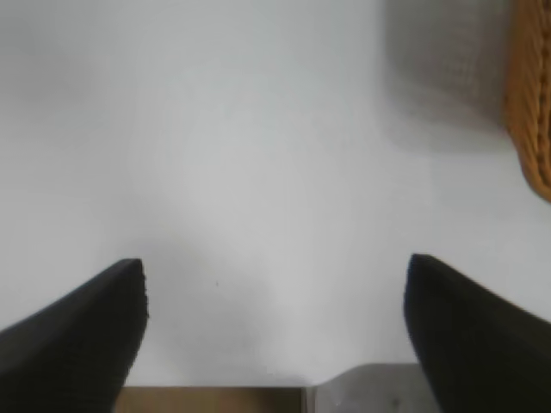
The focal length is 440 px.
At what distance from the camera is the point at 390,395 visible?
381mm

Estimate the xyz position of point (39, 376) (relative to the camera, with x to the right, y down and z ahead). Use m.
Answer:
(-0.039, 0.029, 0.072)

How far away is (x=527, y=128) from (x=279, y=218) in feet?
0.59

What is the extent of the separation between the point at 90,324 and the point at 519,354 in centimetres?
7.9

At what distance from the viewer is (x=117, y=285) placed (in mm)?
104

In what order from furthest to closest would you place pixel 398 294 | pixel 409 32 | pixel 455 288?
pixel 398 294, pixel 409 32, pixel 455 288

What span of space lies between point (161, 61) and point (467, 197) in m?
0.25

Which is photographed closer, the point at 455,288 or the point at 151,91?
the point at 455,288

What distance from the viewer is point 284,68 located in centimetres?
32.7

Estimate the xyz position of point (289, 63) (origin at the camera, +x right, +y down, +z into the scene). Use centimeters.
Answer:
(0.6, -9.7, 32.7)

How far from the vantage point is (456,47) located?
325 millimetres

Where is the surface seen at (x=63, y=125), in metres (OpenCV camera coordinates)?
(-0.162, -0.052, 0.333)

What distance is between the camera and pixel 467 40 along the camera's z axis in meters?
0.33

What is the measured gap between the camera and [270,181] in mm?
343

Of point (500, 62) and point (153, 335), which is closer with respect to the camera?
point (500, 62)

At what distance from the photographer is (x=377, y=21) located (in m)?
0.32

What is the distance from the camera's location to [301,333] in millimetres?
368

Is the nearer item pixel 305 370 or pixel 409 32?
pixel 409 32

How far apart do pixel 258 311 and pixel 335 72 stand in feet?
0.65

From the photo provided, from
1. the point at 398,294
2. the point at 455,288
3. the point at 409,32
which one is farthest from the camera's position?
the point at 398,294

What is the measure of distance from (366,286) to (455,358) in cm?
26.9

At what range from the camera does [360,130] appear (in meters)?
0.34

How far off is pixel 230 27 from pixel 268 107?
63 millimetres
